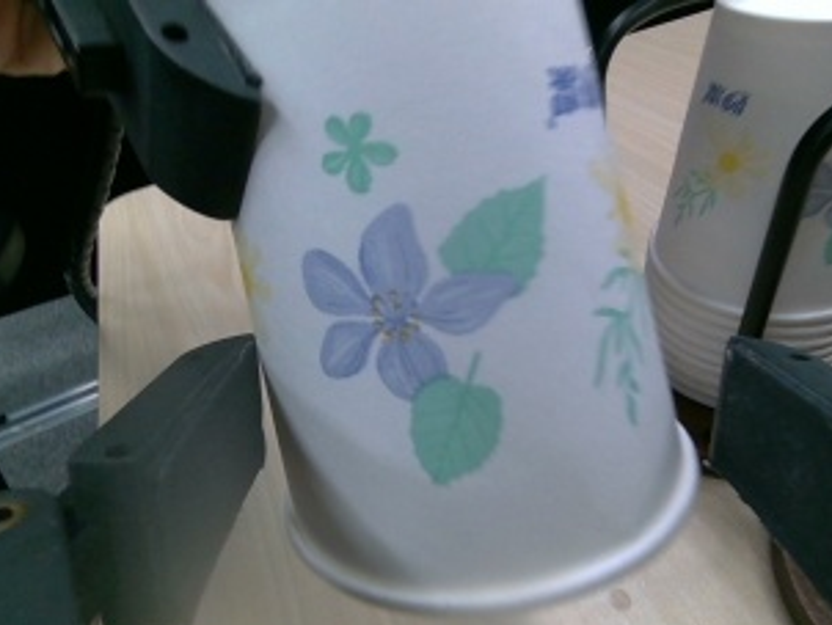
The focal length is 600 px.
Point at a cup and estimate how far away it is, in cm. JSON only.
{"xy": [489, 452], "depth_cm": 7.7}
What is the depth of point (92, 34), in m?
0.072
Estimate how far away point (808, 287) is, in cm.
16.8
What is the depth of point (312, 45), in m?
0.069
